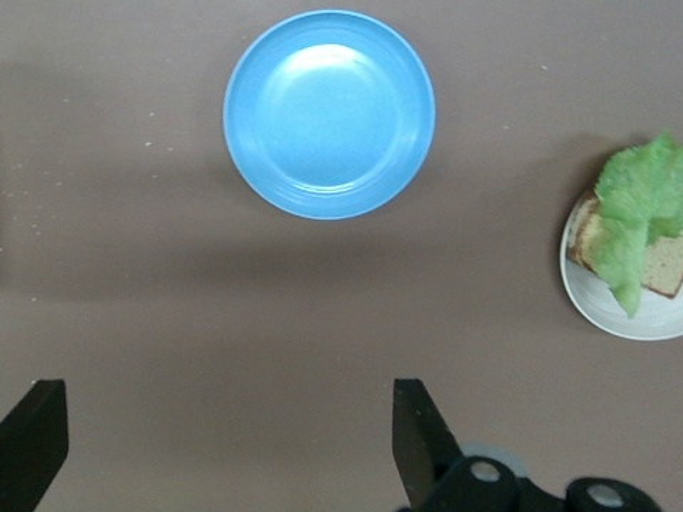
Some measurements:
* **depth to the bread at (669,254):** 54.4 centimetres.
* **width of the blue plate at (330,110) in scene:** 19.8 centimetres.
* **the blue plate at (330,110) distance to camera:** 53.7 centimetres.
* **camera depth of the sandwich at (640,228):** 48.8 centimetres.
